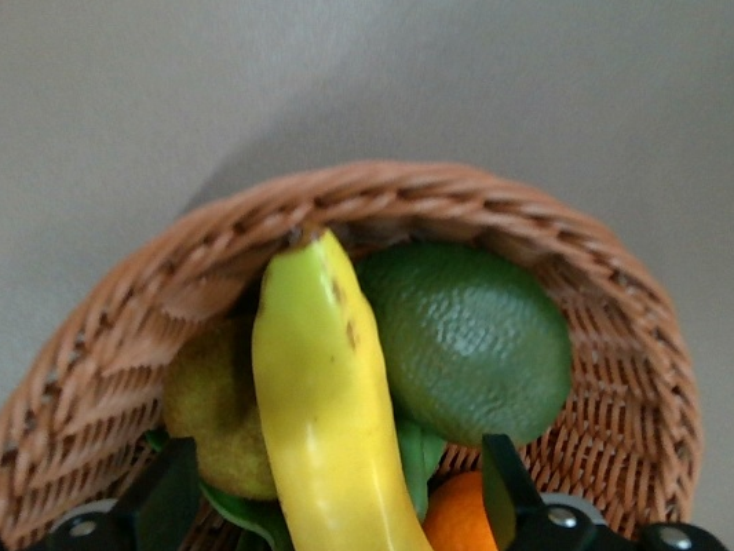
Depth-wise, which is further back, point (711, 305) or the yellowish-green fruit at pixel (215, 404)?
point (711, 305)
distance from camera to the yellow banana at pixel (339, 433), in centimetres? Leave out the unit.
14.8
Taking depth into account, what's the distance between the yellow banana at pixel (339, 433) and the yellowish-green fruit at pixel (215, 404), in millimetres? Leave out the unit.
50
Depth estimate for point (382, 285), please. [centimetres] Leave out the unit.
17.3
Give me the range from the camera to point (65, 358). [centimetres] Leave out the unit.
15.0
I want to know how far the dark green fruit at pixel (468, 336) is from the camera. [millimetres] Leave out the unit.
165
